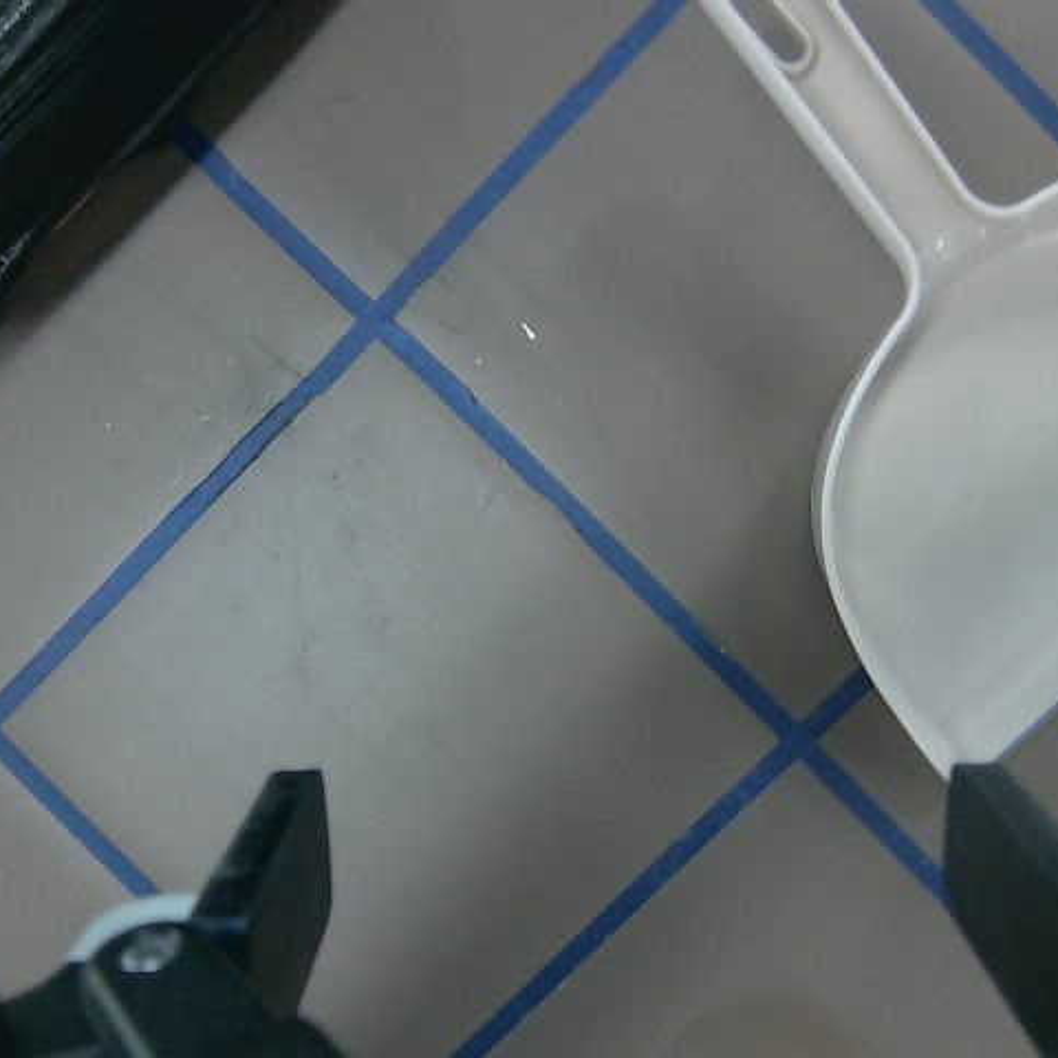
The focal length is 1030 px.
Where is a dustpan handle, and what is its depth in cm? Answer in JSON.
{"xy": [832, 87], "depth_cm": 32.1}
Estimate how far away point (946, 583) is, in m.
0.408
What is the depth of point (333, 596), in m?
0.420
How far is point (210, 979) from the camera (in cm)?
9.2
